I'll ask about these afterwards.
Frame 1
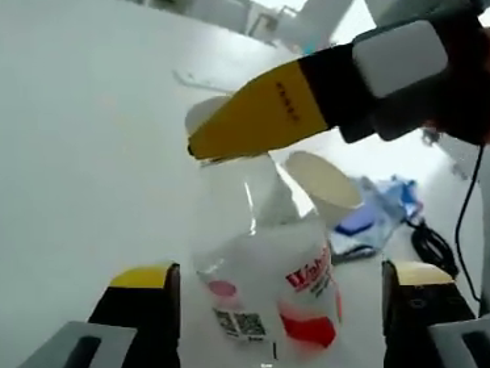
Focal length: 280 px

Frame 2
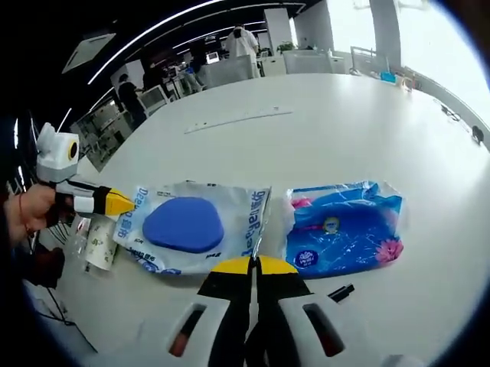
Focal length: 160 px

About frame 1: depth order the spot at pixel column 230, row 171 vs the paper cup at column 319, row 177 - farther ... the paper cup at column 319, row 177
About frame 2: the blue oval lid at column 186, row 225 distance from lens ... 16.7cm
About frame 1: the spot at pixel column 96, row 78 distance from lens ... 31.6cm
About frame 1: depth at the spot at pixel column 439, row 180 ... 79.3cm
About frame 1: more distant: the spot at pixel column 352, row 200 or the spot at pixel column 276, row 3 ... the spot at pixel column 276, row 3
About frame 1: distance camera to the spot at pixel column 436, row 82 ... 7.4cm
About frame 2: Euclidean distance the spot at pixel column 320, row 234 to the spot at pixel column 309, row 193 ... 6.1cm
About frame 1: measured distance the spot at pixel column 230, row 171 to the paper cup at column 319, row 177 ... 13.1cm
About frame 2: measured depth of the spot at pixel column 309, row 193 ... 19.1cm
